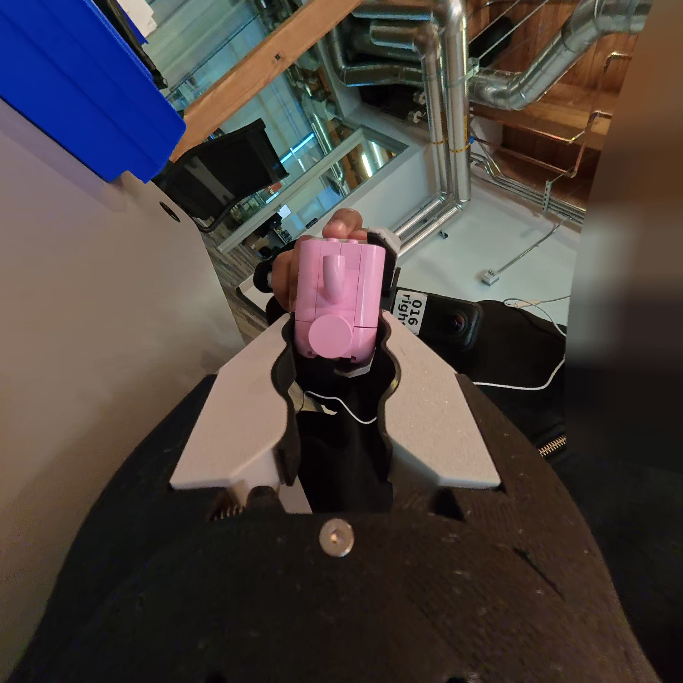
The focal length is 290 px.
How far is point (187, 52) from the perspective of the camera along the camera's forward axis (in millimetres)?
4190

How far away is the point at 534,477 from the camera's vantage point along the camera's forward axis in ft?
0.209

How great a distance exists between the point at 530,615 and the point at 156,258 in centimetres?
34.2

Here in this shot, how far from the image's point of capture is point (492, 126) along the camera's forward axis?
2.943m

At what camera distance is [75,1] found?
0.688ft

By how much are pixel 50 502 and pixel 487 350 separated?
13.99 inches

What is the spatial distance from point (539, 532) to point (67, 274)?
9.42 inches

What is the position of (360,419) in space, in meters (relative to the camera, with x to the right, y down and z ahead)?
(0.022, 0.093, 0.341)

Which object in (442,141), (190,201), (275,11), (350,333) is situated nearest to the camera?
(350,333)

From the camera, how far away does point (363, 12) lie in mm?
2375

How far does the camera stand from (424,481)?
6.5cm

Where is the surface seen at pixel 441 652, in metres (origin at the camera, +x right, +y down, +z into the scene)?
(0.013, 0.042, 0.039)

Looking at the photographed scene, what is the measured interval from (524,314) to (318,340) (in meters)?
0.357

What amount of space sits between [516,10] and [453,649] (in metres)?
3.849

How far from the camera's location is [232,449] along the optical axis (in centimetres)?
6.9

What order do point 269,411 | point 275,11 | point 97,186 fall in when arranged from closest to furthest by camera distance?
point 269,411, point 97,186, point 275,11

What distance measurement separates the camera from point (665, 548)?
0.668ft

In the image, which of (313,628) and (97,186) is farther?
(97,186)

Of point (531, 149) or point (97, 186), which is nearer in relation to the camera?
point (97, 186)

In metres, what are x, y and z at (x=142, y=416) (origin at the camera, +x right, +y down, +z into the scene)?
(-0.102, 0.038, 0.147)

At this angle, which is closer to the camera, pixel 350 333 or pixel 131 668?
pixel 131 668

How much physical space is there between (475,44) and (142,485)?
11.741ft

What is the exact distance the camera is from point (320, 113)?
499.3cm
